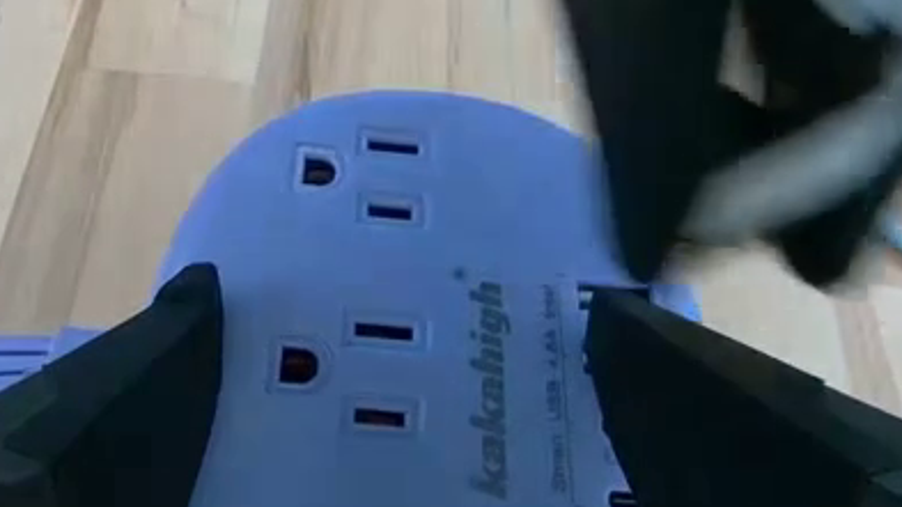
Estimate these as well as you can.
Operator: Which horizontal and vertical shift centers the end effector on the lilac power strip located at (391, 342)? Reply in plain English.
Robot: Before approaching the lilac power strip located at (391, 342), the arm must first move 0.003 m to the left and 0.001 m down.
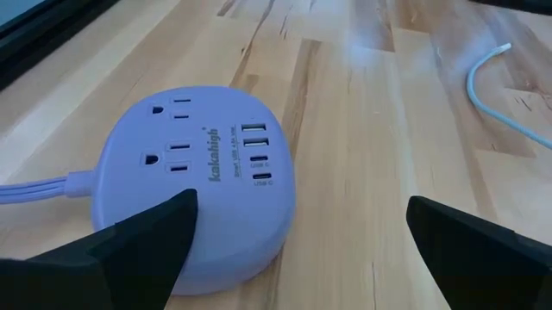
Operator: Which horizontal and vertical shift centers the end effector on the round purple power hub located at (194, 172)? Reply in plain English.
Robot: Before approaching the round purple power hub located at (194, 172), the arm must first move 0.046 m to the left and 0.008 m up.
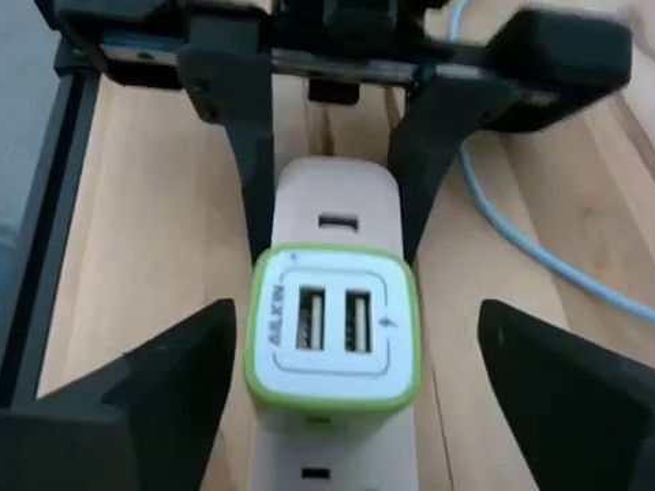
Operator: Which horizontal and vertical shift centers the end effector on the black frame rail located at (41, 217)? Reply in plain English.
Robot: Before approaching the black frame rail located at (41, 217), the arm must first move 0.125 m to the left and 0.003 m up.
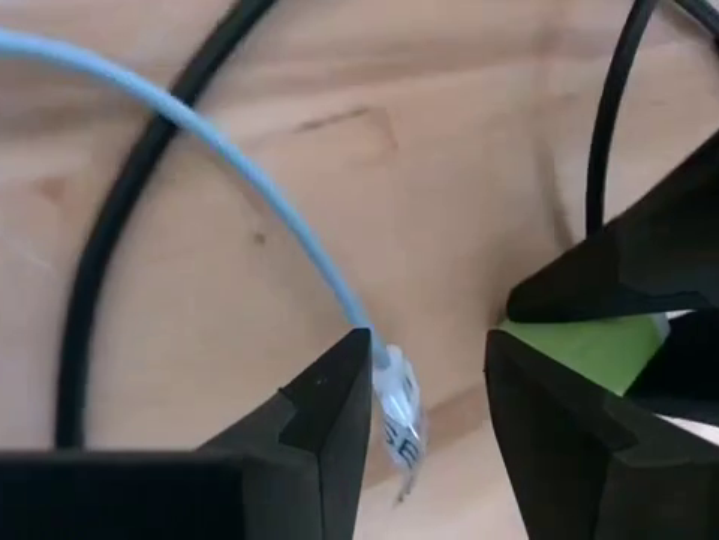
Operator: Which horizontal and vertical shift centers the end effector on the white label located at (399, 428)? Reply in plain English.
Robot: Before approaching the white label located at (399, 428), the arm must first move 0.006 m to the left and 0.032 m down.
